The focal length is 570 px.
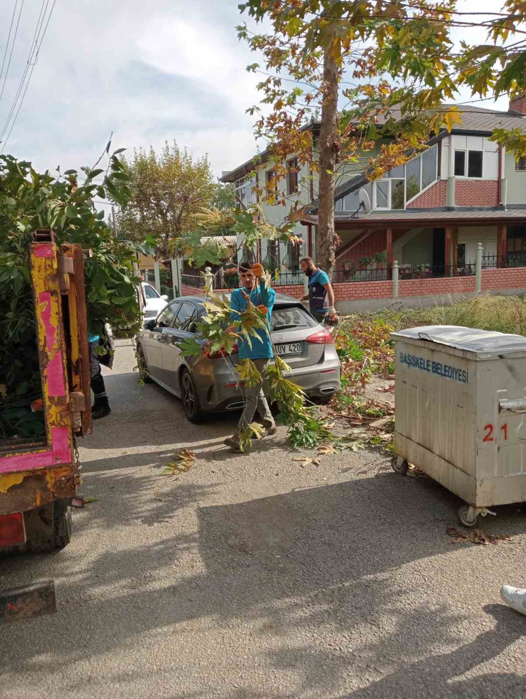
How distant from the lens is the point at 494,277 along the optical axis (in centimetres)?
2186

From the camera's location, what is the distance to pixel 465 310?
41.1 ft

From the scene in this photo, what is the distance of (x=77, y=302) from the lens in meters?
3.17

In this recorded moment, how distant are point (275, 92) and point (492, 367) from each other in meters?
8.51

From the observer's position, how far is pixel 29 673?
2896 mm

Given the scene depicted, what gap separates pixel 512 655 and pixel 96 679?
207 centimetres

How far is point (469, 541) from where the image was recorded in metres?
4.07

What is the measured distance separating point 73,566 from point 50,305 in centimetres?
206

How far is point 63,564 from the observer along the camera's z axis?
3994 mm

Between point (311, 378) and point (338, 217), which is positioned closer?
point (311, 378)

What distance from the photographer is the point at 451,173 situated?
25750 millimetres

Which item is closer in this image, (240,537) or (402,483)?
(240,537)

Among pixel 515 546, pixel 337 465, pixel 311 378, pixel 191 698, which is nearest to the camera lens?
pixel 191 698

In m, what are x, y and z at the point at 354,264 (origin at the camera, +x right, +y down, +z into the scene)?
(4.06, -3.77, 25.27)

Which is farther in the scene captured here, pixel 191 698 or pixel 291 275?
pixel 291 275

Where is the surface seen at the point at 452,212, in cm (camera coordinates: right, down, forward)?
(847, -614, 2558)

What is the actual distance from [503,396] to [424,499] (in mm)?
1268

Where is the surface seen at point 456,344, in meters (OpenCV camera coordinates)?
(1.45, -0.03, 4.30)

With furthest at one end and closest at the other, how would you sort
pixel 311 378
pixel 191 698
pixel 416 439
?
pixel 311 378 → pixel 416 439 → pixel 191 698

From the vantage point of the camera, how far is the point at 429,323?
13.7 m

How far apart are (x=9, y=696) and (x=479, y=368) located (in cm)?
339

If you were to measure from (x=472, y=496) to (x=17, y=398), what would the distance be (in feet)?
10.7

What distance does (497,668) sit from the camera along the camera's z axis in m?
2.79
